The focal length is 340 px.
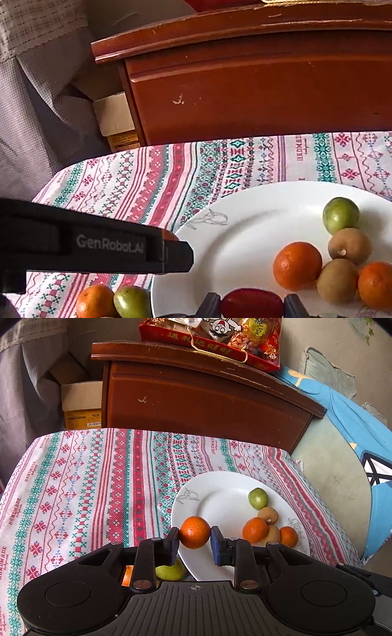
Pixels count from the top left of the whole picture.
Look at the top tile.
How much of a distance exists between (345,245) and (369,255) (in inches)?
1.12

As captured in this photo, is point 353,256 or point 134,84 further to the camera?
point 134,84

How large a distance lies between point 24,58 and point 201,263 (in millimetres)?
490

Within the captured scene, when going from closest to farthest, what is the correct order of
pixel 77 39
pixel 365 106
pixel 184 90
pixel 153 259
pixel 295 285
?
pixel 153 259 < pixel 295 285 < pixel 365 106 < pixel 184 90 < pixel 77 39

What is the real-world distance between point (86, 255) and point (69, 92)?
1.826ft

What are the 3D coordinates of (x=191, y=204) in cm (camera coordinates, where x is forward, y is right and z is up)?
(32.5, -0.4, -4.4)

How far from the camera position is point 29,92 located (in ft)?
1.759

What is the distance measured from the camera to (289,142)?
0.368 metres

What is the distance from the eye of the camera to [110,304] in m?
0.215

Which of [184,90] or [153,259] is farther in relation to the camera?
[184,90]

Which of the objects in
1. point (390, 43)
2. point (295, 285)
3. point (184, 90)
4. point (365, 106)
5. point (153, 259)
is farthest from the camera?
point (184, 90)

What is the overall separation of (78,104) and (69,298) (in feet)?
1.361

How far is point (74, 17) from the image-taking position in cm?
61.5

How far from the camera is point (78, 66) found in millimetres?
613

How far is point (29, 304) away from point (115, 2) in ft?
2.443

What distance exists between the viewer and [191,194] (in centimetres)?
34.0

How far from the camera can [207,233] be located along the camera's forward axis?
263mm

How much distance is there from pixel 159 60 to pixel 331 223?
0.890 ft

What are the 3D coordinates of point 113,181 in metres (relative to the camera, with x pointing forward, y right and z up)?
(0.406, -0.101, -0.025)

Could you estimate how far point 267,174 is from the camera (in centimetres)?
34.1

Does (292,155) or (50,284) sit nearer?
(50,284)

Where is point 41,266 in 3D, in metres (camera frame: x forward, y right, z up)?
(0.087, -0.046, -0.028)

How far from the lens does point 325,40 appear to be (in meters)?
0.322
